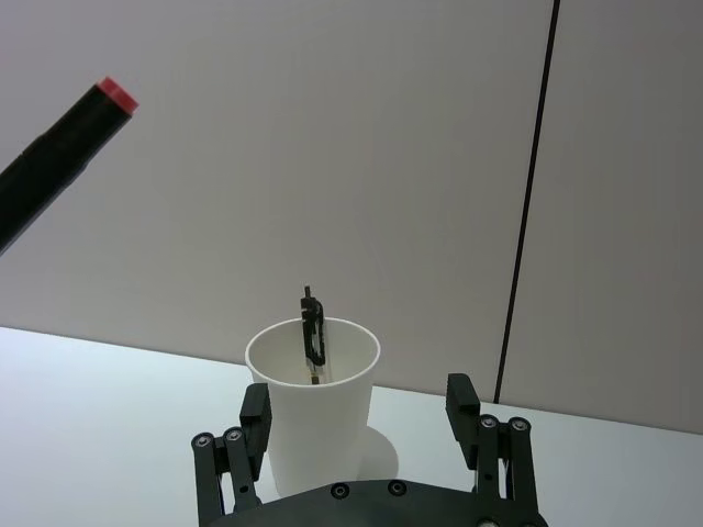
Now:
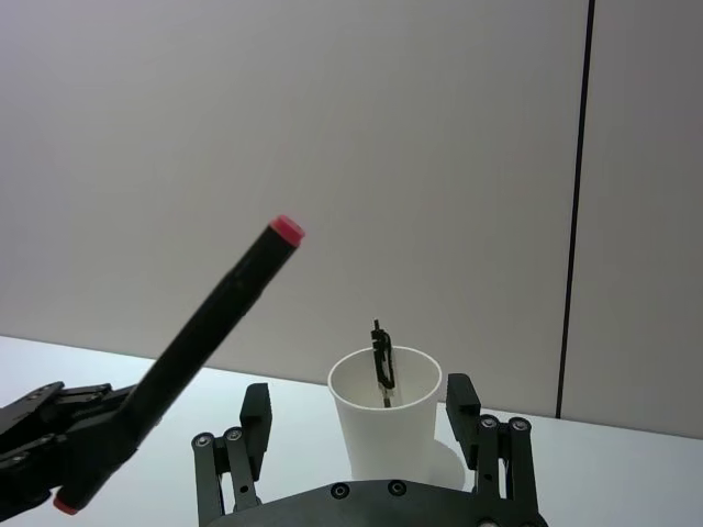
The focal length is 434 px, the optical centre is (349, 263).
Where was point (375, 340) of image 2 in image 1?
[304, 310]
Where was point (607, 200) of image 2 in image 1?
[565, 165]
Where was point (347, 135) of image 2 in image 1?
[285, 72]
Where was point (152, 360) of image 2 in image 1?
[39, 335]
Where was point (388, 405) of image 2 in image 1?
[316, 383]
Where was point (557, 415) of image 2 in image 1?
[495, 399]
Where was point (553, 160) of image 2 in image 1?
[512, 117]
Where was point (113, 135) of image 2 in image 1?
out of view
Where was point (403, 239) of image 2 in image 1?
[343, 200]
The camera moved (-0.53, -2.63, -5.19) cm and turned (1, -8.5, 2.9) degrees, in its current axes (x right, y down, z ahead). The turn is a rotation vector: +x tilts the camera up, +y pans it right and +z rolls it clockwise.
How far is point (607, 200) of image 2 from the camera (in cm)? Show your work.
Same point in image 1: (565, 165)
Lens distortion: small
Without the rotation = (565, 165) rotated by (-1, 8.5, -2.9) degrees = (645, 151)
Disparity in y = 151 - 200 = -49 px
Pixels from centre = 151 - 263 = -112 px
Depth = (focal length * move down - pixels from centre * move ahead) / disparity = (434 * (-2.63) - (-112) * (-5.19)) / (-49) = (-1141.42 - 581.28) / (-49) = -1722.7 / (-49) = 35.2 cm
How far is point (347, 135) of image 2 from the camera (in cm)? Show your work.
Same point in image 1: (285, 72)
Lens distortion: small
Without the rotation = (285, 72) rotated by (-1, 8.5, -2.9) degrees = (341, 85)
Disparity in y = 85 - 135 = -50 px
Pixels from centre = 85 - 263 = -178 px
Depth = (focal length * move down - pixels from centre * move ahead) / disparity = (434 * (-2.63) - (-178) * (-5.19)) / (-50) = (-1141.42 - 923.82) / (-50) = -2065.24 / (-50) = 41.3 cm
